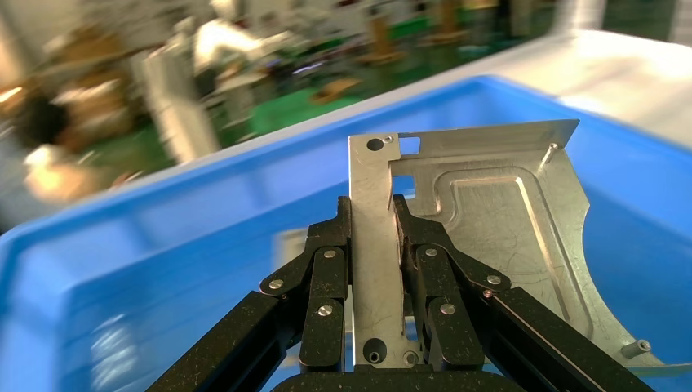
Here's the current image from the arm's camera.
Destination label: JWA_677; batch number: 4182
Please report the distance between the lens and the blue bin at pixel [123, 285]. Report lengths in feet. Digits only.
1.2
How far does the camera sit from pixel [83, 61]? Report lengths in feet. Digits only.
11.8
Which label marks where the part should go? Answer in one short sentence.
The part should go to JWA_677.
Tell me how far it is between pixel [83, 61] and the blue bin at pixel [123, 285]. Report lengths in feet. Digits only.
14.3
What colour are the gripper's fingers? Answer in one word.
Black
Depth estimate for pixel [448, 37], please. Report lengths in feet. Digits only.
12.2
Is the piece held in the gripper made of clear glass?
No, it's metal.
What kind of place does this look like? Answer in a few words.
A workshop or factory.
